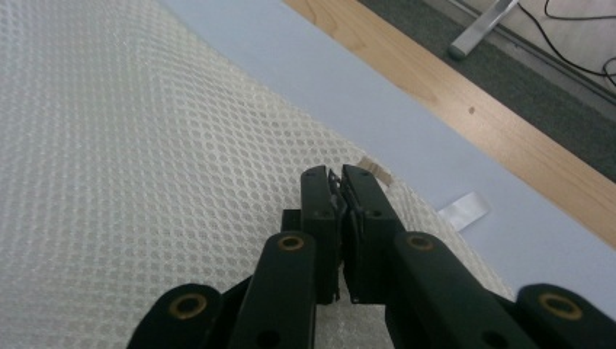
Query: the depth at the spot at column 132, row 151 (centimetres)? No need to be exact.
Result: 12cm
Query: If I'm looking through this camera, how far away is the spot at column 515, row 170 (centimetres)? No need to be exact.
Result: 17cm
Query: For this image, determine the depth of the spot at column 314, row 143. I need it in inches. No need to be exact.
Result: 5in
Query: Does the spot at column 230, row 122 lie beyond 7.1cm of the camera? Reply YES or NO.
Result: YES
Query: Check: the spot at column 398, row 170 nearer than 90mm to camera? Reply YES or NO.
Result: NO
